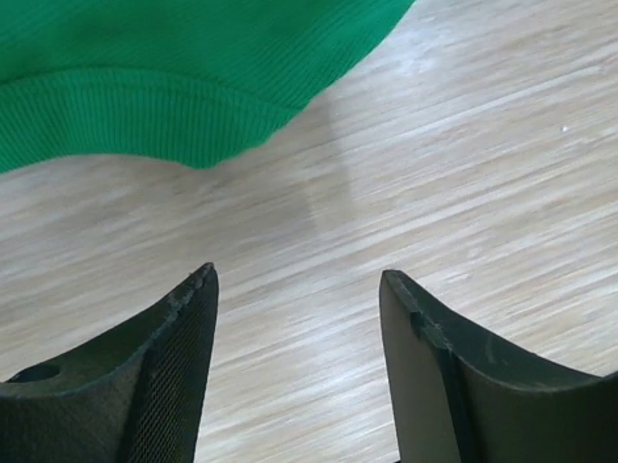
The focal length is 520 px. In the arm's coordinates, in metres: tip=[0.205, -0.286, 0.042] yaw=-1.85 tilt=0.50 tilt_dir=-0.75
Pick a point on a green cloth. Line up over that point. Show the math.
Green cloth: pixel (152, 26)
Spot straight below the gripper: (280, 228)
Gap right in the image ≈ -0.034 m
Gap up in the image ≈ 0.067 m
Image right, in the arm's axes = (cos(yaw), sin(yaw)) = (cos(-1.85), sin(-1.85)) = (-0.276, -0.961)
Image up, in the arm's axes = (-sin(yaw), cos(yaw)) = (0.961, -0.276)
Move = gap right × image right + gap up × image up = -0.034 × (-0.276, -0.961) + 0.067 × (0.961, -0.276) = (0.074, 0.014) m
Goal = tip + move = (0.205, -0.286) + (0.074, 0.014) = (0.279, -0.272) m
Distance to move = √(0.074² + 0.014²) = 0.075 m
Lined up before moving (within 0.02 m)? 0.075 ≥ 0.02, so no
